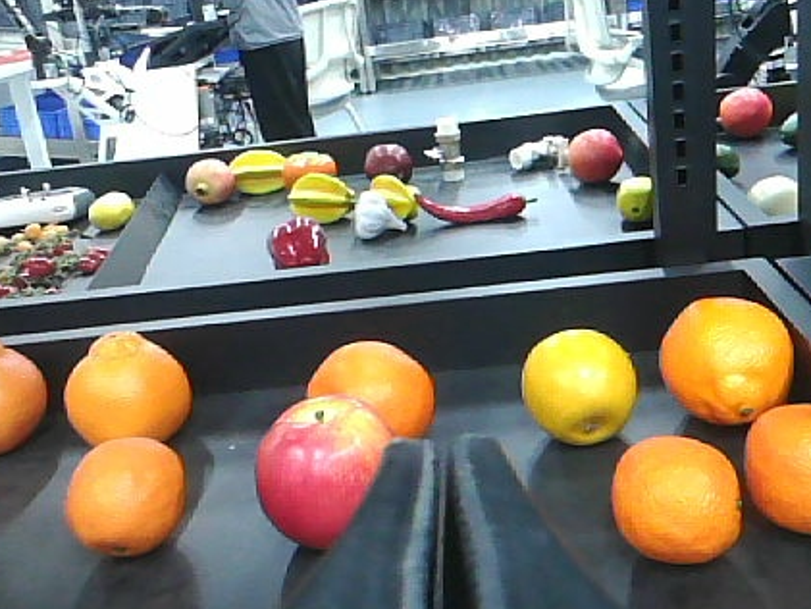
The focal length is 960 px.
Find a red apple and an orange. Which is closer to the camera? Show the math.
Red apple: pixel (326, 467), depth ≈ 58.4 cm
Orange: pixel (372, 384), depth ≈ 68.4 cm
Comparison: 58.4 < 68.4
Closer: red apple
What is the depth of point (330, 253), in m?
1.236
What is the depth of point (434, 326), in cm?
84.8
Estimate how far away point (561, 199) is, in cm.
134.4
